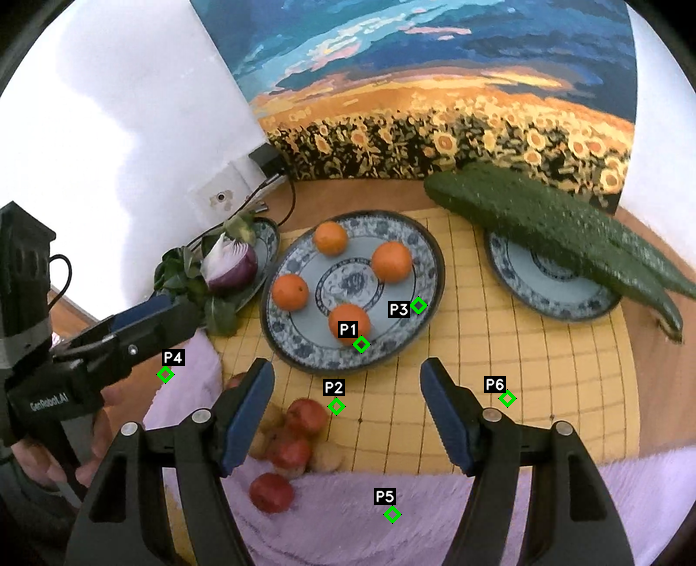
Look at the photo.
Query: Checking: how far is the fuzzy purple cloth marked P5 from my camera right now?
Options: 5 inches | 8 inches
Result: 5 inches
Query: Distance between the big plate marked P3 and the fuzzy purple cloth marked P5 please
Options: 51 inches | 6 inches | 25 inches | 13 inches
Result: 6 inches
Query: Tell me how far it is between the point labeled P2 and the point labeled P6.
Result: 5 inches
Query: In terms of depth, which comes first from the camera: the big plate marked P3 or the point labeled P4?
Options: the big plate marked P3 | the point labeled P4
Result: the big plate marked P3
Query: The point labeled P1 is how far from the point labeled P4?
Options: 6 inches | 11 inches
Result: 11 inches
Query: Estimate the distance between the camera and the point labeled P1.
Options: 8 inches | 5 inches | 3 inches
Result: 8 inches
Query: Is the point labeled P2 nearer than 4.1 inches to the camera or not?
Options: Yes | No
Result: No
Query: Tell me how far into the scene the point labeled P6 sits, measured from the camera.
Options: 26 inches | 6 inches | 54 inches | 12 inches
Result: 6 inches
